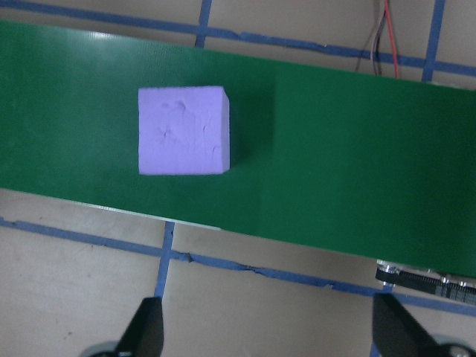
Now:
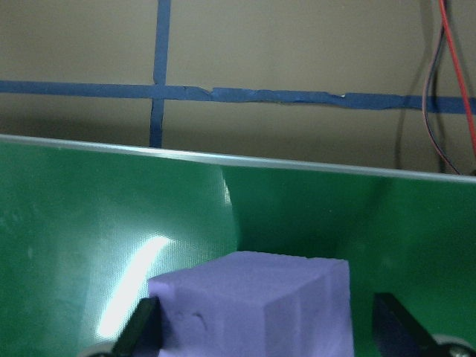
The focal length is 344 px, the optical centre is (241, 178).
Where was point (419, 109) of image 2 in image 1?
[369, 58]
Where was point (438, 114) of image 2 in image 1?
[379, 63]
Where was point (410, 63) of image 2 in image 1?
[366, 30]
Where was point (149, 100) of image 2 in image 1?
[194, 35]
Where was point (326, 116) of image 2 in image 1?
[313, 57]
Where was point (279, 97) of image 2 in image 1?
[285, 43]
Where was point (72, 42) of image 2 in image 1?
out of view
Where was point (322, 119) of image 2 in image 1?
[311, 59]
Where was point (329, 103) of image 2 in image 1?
[316, 50]
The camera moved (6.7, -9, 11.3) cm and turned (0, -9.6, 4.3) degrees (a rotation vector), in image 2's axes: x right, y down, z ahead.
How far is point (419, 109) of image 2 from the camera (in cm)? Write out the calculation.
Match in image 1: (369, 58)
Lens distortion: small
Corrected for the turn = (369, 58) rotated by (0, 9.6, -4.3) degrees = (429, 36)
Parallax in y = 36 − 109 = -73 px
Pixels from centre = 36 − 178 = -142 px
Depth = (focal length × move down − pixels from centre × move ahead) / parallax = (344 × (-9) − (-142) × 11.3) / (-73) = (-3096 − (-1604.6)) / (-73) = -1491.4 / (-73) = 20.4 cm
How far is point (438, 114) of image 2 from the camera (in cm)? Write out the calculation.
Match in image 1: (379, 63)
Lens distortion: small
Corrected for the turn = (379, 63) rotated by (0, 9.6, -4.3) degrees = (441, 40)
Parallax in y = 40 − 114 = -74 px
Pixels from centre = 40 − 178 = -138 px
Depth = (focal length × move down − pixels from centre × move ahead) / parallax = (344 × (-9) − (-138) × 11.3) / (-74) = (-3096 − (-1559.4)) / (-74) = -1536.6 / (-74) = 20.8 cm
